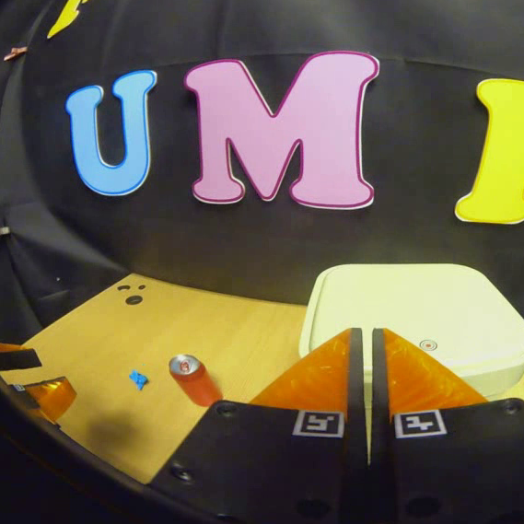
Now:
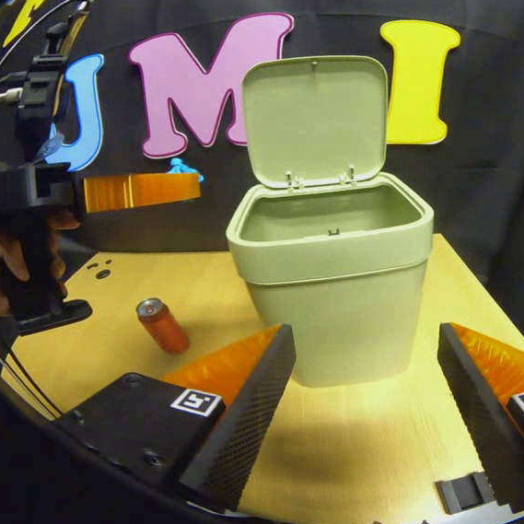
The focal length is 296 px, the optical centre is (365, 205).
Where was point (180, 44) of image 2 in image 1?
[245, 75]
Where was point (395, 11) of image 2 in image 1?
[493, 66]
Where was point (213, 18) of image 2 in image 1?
[283, 49]
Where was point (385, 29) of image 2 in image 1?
[482, 88]
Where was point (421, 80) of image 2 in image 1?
[513, 153]
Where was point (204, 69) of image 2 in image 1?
[271, 111]
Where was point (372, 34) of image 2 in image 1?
[466, 92]
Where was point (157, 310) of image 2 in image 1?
[192, 370]
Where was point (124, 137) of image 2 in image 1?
[173, 172]
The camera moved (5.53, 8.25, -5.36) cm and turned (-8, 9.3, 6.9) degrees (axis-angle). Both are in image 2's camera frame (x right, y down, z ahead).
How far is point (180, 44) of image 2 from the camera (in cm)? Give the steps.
Match in image 1: (245, 75)
Lens distortion: too large to triangulate
Depth: about 41.4 cm
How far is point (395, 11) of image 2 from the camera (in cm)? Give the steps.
Match in image 1: (493, 66)
Lens distortion: too large to triangulate
Depth: about 46.3 cm
